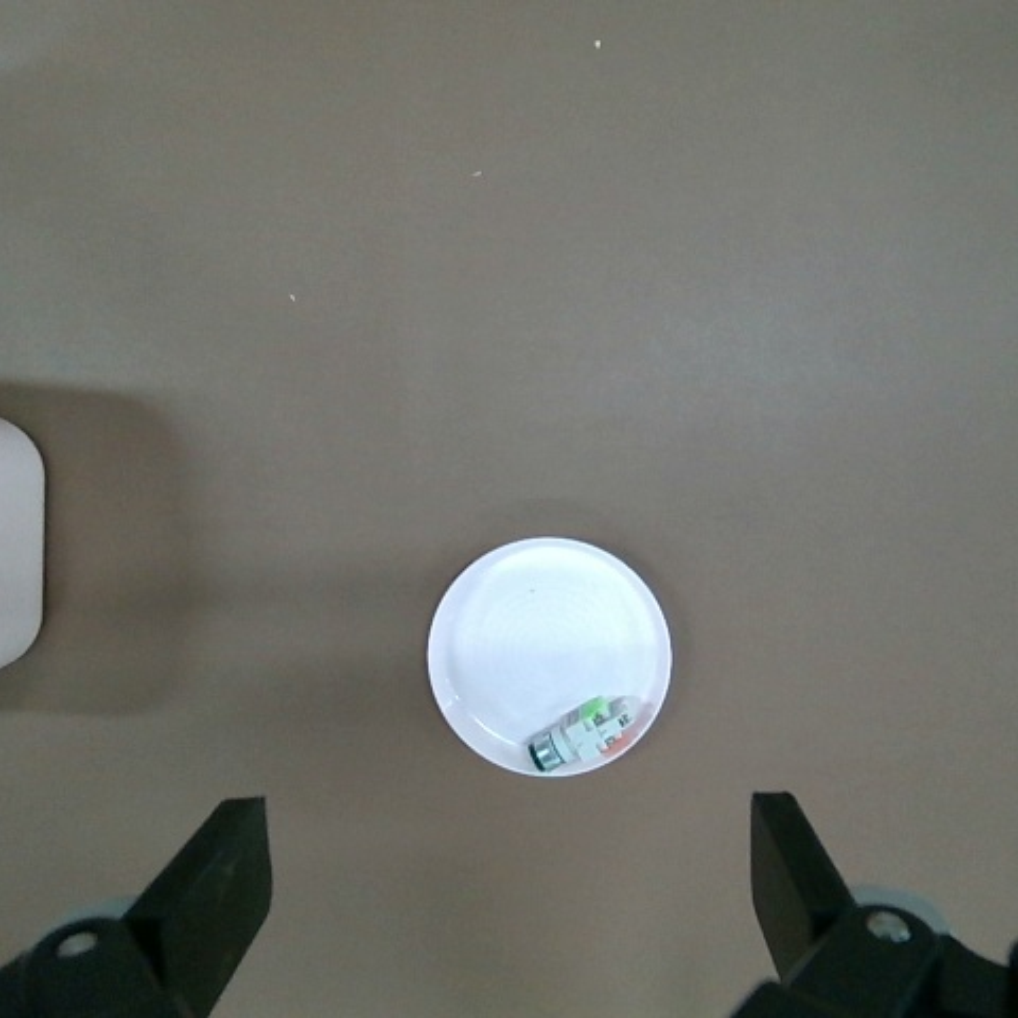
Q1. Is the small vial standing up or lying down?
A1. The vial is lying on its side.

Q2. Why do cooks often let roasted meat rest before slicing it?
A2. Resting helps the meat keep its juices when it is cut.

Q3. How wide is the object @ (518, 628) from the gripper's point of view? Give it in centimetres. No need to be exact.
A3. roughly 18 centimetres

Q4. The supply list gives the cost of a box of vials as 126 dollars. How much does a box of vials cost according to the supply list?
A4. 126 dollars

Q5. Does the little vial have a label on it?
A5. Yes, it does

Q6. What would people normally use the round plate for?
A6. Serving or holding food

